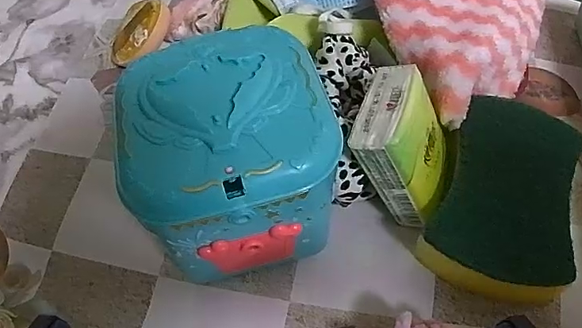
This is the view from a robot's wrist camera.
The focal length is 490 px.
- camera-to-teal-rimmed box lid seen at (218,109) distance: 0.171 meters
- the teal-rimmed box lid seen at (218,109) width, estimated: 0.078 meters
